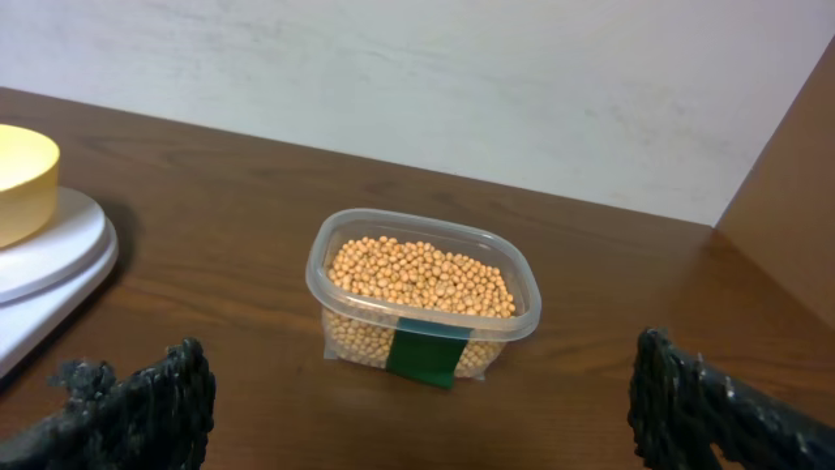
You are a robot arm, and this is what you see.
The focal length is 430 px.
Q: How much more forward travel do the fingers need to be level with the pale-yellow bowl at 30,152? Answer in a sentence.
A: For the fingertips to be even with the pale-yellow bowl at 30,152, the arm must advance 225 mm.
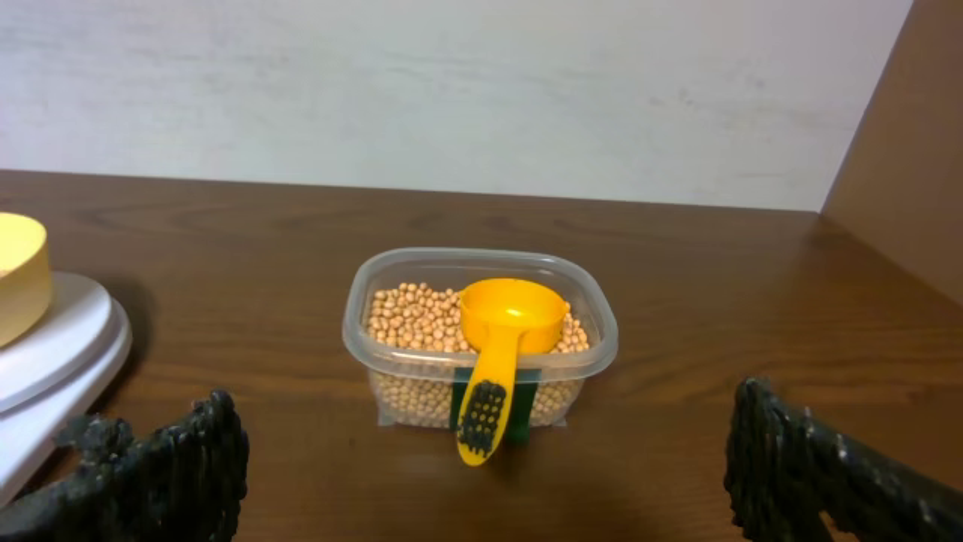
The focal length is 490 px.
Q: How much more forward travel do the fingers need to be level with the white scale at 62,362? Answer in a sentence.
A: For the fingertips to be even with the white scale at 62,362, the arm must advance 154 mm.
